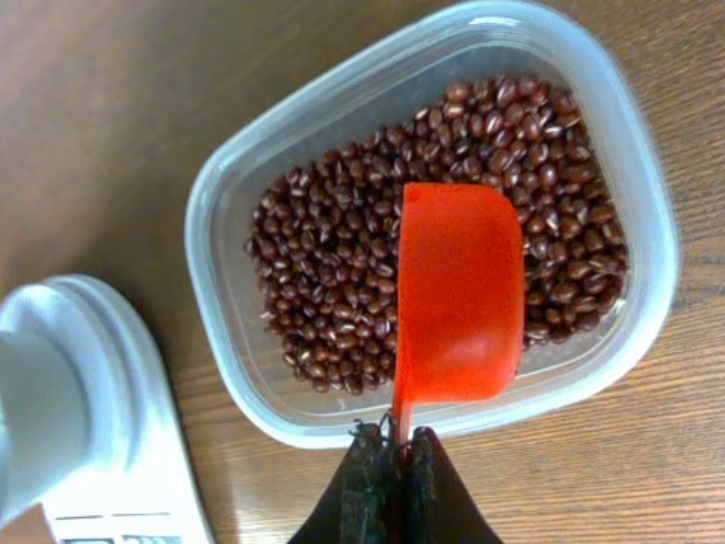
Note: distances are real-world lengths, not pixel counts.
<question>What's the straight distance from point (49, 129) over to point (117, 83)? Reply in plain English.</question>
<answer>It comes to 85 mm.</answer>
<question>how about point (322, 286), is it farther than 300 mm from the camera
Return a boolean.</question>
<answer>False</answer>
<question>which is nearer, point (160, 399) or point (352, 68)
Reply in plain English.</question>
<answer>That would be point (352, 68).</answer>
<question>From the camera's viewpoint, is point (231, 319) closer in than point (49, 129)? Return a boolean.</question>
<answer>True</answer>
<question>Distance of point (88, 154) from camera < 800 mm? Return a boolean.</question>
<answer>True</answer>
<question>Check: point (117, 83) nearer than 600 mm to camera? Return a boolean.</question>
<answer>True</answer>
